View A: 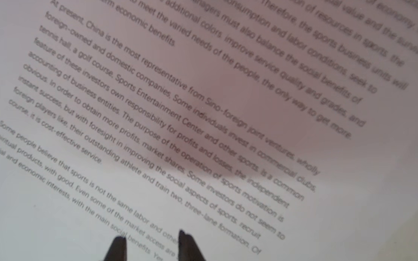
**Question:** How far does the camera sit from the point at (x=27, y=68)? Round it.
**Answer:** approximately 10 centimeters

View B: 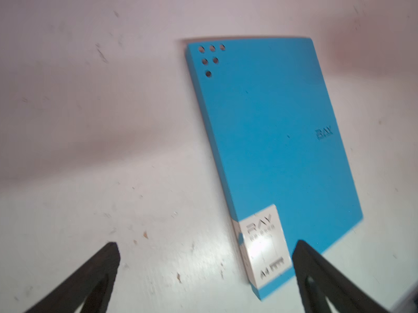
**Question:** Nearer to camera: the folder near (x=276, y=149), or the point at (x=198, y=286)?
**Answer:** the point at (x=198, y=286)

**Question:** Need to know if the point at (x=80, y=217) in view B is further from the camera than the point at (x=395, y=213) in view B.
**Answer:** no

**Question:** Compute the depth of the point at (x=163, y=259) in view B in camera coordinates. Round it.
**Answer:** approximately 20 centimeters

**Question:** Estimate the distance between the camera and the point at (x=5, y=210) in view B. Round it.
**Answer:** approximately 15 centimeters

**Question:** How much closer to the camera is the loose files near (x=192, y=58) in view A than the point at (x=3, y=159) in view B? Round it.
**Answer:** 4 centimeters

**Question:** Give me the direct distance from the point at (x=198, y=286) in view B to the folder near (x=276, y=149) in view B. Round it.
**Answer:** approximately 19 centimeters

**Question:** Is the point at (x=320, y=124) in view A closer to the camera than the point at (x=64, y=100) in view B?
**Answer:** yes

